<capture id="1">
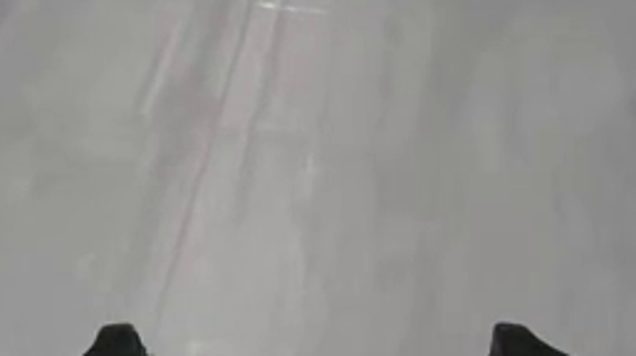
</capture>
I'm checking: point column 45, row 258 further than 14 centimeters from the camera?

Yes

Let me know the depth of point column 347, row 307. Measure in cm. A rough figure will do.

30 centimeters.

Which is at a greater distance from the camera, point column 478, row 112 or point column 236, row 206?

Point column 478, row 112, by depth.

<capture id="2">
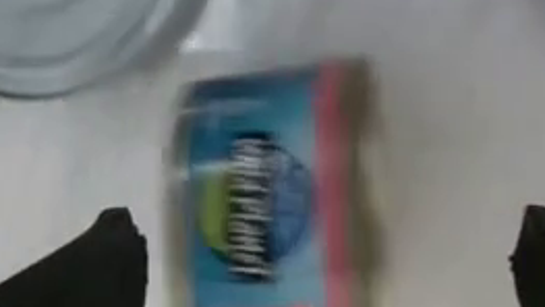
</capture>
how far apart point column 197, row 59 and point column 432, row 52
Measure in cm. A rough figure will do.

Close to 7 centimeters.

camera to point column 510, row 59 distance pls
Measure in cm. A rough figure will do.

It's 20 centimeters away.

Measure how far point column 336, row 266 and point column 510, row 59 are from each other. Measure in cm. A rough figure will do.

~11 centimeters

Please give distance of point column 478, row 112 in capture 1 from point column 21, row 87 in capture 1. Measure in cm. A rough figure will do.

Straight line: 21 centimeters.

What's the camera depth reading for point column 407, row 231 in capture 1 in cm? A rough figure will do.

Approximately 33 centimeters.

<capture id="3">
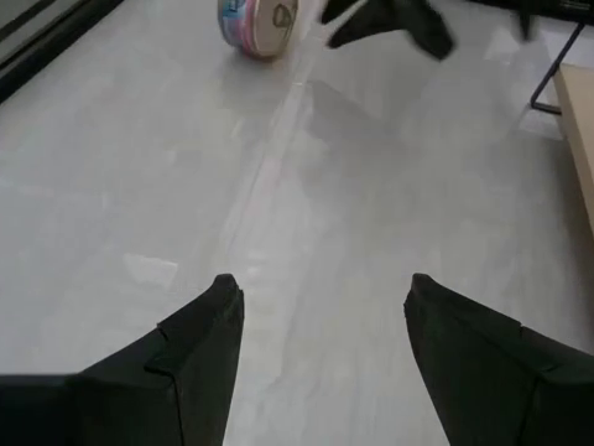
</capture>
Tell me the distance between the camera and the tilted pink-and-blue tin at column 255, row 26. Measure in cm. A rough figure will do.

Depth: 37 centimeters.

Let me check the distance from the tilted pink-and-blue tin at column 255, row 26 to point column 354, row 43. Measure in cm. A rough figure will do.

About 14 centimeters, straight-line.

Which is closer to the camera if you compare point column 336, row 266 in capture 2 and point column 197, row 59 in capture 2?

Going with point column 336, row 266 in capture 2.

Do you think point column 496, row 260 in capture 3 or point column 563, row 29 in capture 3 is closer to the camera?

It's point column 496, row 260 in capture 3.

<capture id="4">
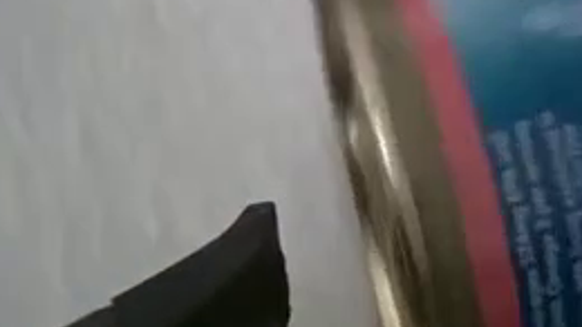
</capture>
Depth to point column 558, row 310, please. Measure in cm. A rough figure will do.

The depth is 8 centimeters.

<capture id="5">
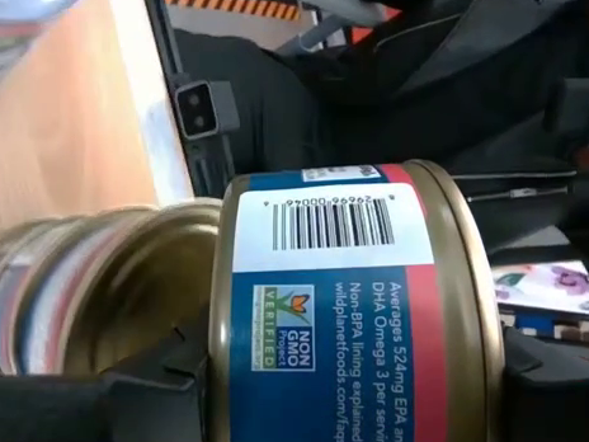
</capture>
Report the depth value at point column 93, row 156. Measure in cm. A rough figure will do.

26 centimeters from the camera.

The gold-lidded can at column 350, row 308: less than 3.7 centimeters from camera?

No

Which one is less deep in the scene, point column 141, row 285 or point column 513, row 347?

Point column 513, row 347, by the look of it.

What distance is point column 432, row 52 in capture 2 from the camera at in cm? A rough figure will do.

I'd estimate 20 centimeters.

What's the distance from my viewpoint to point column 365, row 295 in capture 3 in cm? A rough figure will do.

Depth: 26 centimeters.

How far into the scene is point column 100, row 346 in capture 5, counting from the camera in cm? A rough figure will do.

Roughly 12 centimeters from the viewpoint.

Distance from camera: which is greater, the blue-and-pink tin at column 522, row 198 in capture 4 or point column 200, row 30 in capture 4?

Probably point column 200, row 30 in capture 4.

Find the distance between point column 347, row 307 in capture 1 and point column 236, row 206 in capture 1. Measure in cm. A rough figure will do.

approx 6 centimeters

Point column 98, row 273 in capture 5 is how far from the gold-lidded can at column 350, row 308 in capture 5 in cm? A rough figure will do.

Roughly 9 centimeters in a straight line.

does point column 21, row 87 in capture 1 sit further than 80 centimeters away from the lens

No

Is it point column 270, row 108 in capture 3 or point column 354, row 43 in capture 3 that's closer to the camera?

Point column 270, row 108 in capture 3 sits closer.

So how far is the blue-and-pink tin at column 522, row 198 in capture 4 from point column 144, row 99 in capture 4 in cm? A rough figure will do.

About 13 centimeters apart.

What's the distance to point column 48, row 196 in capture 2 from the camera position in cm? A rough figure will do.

21 centimeters.

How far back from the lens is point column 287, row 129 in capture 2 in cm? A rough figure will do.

Somewhere near 13 centimeters.

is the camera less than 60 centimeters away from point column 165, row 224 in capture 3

Yes

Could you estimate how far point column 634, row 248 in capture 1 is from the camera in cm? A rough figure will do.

The camera is 33 centimeters from point column 634, row 248 in capture 1.

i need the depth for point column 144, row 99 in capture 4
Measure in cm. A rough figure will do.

It's roughly 19 centimeters from the lens.

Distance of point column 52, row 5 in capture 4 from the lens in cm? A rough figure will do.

20 centimeters from the camera.

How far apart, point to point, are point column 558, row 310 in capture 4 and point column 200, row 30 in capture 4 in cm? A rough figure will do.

Best guess: 14 centimeters.

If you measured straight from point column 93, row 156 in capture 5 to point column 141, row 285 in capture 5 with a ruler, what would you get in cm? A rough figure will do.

About 16 centimeters.

